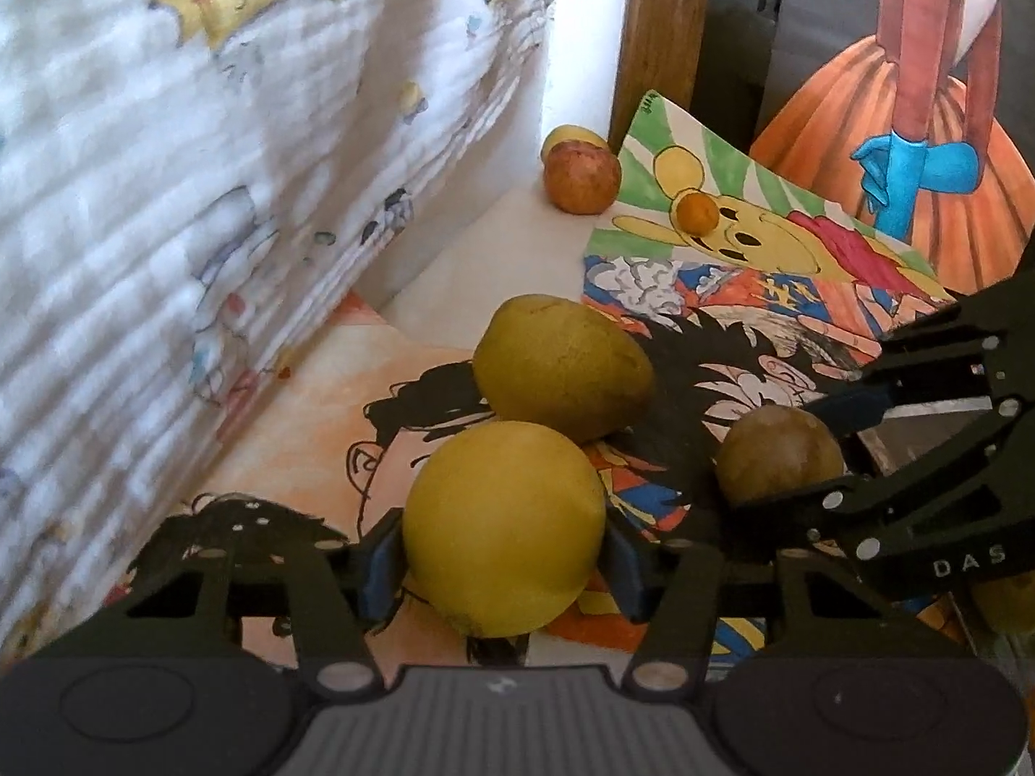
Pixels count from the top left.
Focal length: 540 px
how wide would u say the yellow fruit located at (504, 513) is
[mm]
~50 millimeters.
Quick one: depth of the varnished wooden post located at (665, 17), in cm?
~39.6 centimeters.
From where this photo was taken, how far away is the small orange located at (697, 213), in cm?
~40.4 centimeters.
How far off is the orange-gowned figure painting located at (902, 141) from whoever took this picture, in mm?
~569 millimeters.
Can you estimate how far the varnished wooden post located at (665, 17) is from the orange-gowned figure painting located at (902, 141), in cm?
~47.6 centimeters.
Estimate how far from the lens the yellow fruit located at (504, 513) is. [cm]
~12.1 centimeters.
